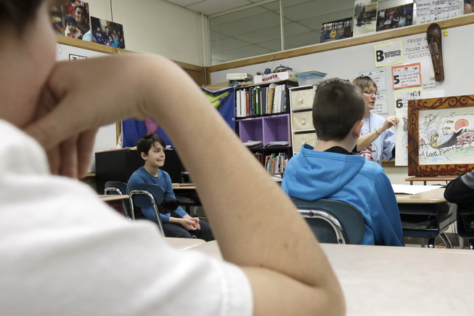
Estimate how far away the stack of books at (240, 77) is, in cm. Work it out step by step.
Edge pixels: (226, 77), (252, 76)
Physical span ≈ 40.3 cm
Span in pixels = √((252 - 226)² + (77 - 76)²) = 26 px
Focal length ≈ 430 px
Distance from the camera = focal length · physical span / span in pixels = 430 · 40.3 / 26 = 666.5 cm
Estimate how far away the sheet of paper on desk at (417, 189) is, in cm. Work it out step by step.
Edge pixels: (391, 185), (442, 186)
Physical span ≈ 28.7 cm
Span in pixels = √((442 - 391)² + (186 - 185)²) = 51 px
Distance from the camera = focal length · physical span / span in pixels = 430 · 28.7 / 51 = 242.0 cm
